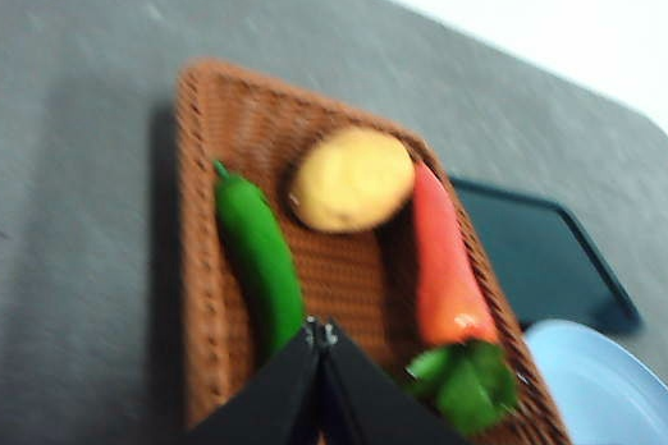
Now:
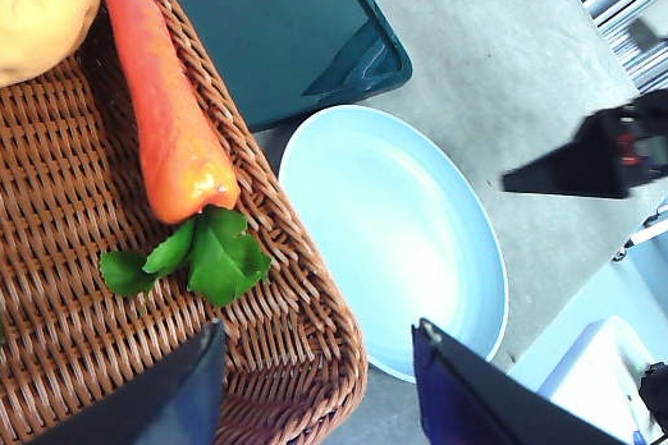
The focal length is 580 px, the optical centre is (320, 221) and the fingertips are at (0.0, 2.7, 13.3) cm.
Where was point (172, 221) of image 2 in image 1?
[437, 342]
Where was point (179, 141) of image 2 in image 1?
[455, 285]
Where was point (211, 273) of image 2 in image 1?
[463, 396]
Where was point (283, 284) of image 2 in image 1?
[522, 435]
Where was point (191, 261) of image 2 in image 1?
[446, 383]
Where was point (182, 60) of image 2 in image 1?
[462, 239]
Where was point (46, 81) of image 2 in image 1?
[357, 241]
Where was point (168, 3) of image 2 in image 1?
[456, 204]
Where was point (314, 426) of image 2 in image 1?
out of view
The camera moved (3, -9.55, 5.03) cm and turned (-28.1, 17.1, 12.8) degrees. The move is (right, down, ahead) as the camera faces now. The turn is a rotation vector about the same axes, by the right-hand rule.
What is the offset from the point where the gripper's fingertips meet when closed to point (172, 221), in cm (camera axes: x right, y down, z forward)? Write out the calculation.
In image 1: (437, 342)
Lens distortion: small
With the camera's turn undone = (437, 342) rotated by (28.1, -17.1, -12.8) degrees = (252, 42)
Disparity in y = 42 - 221 = -179 px
Pixels from centre = 42 - 221 = -179 px
Depth = (focal length × move down - pixels from centre × move ahead) / disparity = (580 × (-9.55) - (-179) × 5.03) / (-179) = (-5539 - (-900.37)) / (-179) = -4638.63 / (-179) = 25.9 cm
Right of the camera = (x - centre x) × depth / focal length = (172 - 320) × 25.9 / 580 = -6.6 cm
Down from the camera = (y - centre y) × depth / focal length = (221 - 221) × 25.9 / 580 = 0.0 cm
Offset = (right, down, depth) - fingertips = (-6.6, 0.0, 25.9) - (0.0, 2.7, 13.3) = (-6.6, -2.7, 12.6) cm
Between the fingers? no
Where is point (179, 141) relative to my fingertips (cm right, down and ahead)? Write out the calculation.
In image 1: (455, 285)
Lens distortion: small
With the camera's turn undone = (455, 285) rotated by (28.1, -17.1, -12.8) degrees = (258, -23)
Disparity in y = -23 - 141 = -164 px
Pixels from centre = -23 - 221 = -244 px
Depth = (focal length × move down - pixels from centre × move ahead) / disparity = (580 × (-9.55) - (-244) × 5.03) / (-164) = (-5539 - (-1227.32)) / (-164) = -4311.68 / (-164) = 26.3 cm
Right of the camera = (x - centre x) × depth / focal length = (179 - 320) × 26.3 / 580 = -6.4 cm
Down from the camera = (y - centre y) × depth / focal length = (141 - 221) × 26.3 / 580 = -3.6 cm
Offset = (right, down, depth) - fingertips = (-6.4, -3.6, 26.3) - (0.0, 2.7, 13.3) = (-6.4, -6.3, 13.0) cm
Between the fingers? no
